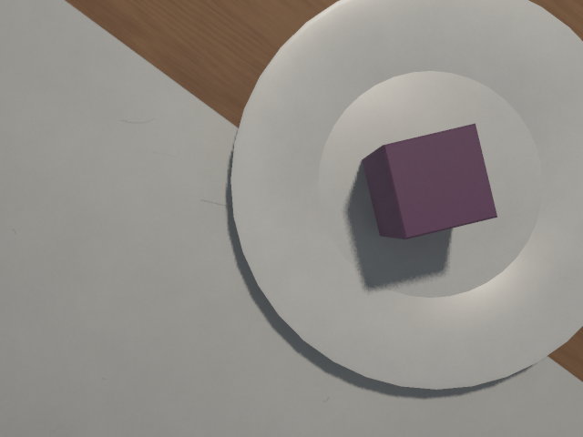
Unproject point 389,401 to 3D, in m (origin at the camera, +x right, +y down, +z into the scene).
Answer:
(0.057, 0.106, 0.300)

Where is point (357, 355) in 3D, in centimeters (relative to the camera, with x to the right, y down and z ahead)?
(3.6, 7.6, 28.4)

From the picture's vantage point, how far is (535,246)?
0.975 feet

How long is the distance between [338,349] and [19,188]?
0.202 metres

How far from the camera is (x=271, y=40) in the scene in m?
0.298

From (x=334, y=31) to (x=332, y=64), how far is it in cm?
1.8

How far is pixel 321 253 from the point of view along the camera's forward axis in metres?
0.291

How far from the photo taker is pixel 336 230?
29.5cm

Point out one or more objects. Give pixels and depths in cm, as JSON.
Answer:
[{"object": "plate", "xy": [434, 281], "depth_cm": 29.7}, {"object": "block", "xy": [429, 183], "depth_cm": 23.7}]

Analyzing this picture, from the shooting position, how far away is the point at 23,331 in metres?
0.293

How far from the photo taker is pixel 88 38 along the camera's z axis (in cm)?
29.5

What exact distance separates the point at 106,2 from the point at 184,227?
0.449 feet

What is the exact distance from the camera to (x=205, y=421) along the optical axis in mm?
296

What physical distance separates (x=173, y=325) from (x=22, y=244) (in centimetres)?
9.8

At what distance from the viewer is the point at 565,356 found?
11.93 inches
